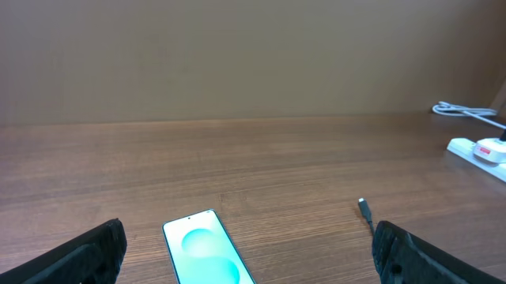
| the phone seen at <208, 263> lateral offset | Left: 48mm. |
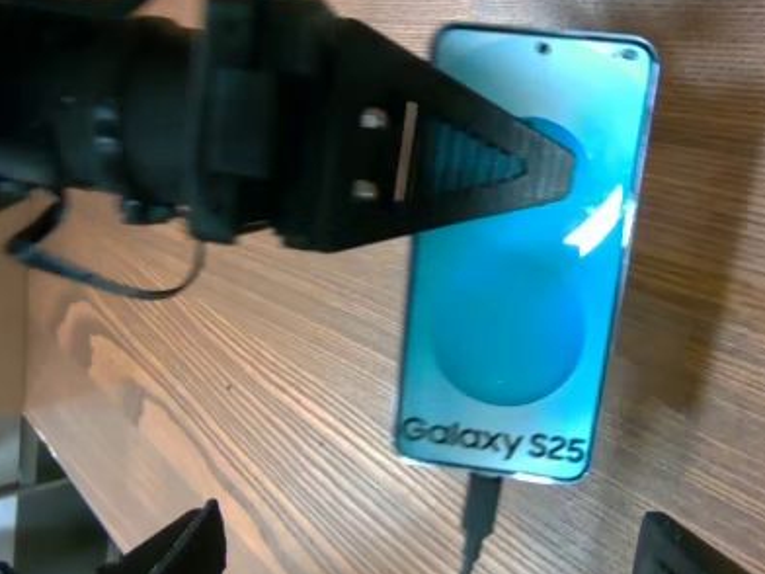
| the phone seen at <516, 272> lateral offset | Right: 26mm. |
